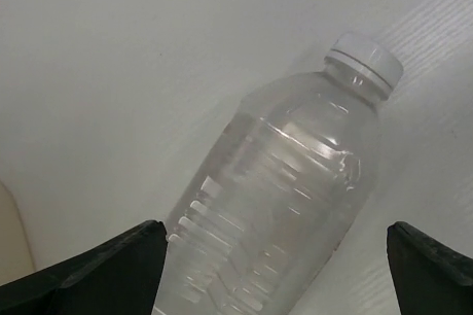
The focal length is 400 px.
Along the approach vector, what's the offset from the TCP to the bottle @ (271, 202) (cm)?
About 4.0 cm, forward only.

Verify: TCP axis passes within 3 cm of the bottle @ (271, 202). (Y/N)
N

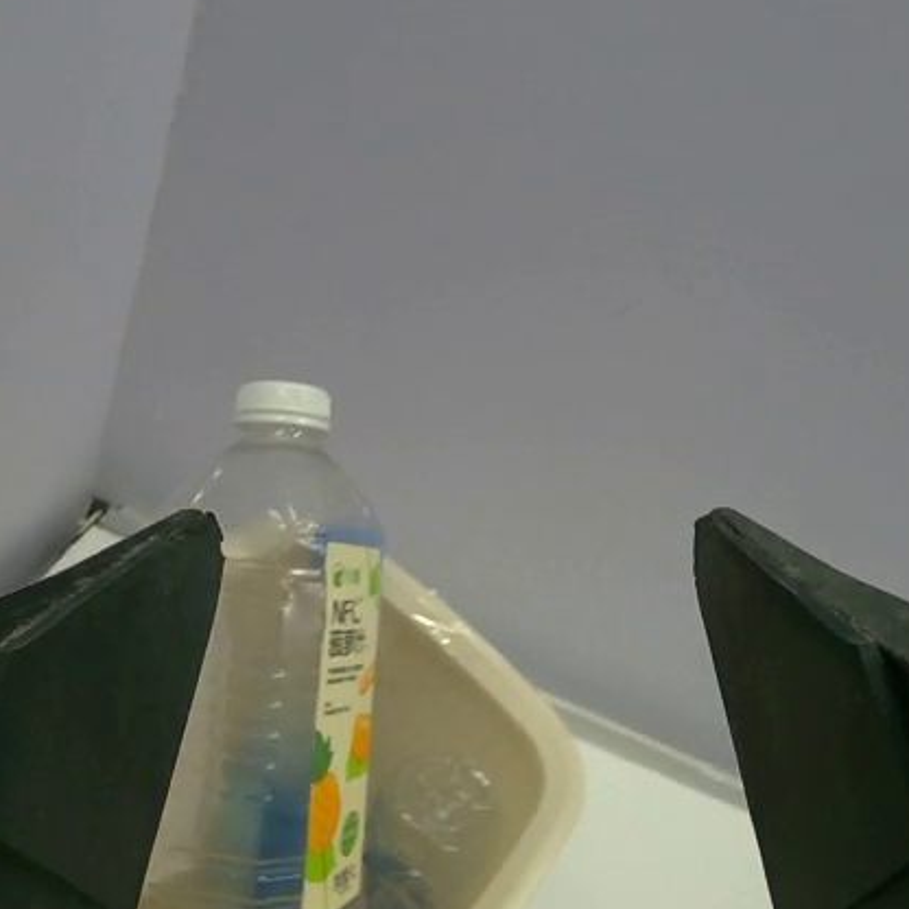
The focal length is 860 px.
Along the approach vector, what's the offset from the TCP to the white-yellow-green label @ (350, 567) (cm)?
About 10.2 cm, forward only.

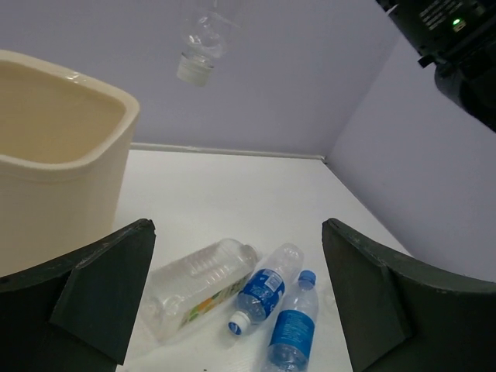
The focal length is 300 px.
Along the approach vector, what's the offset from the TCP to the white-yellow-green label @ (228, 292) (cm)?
About 9.6 cm, forward only.

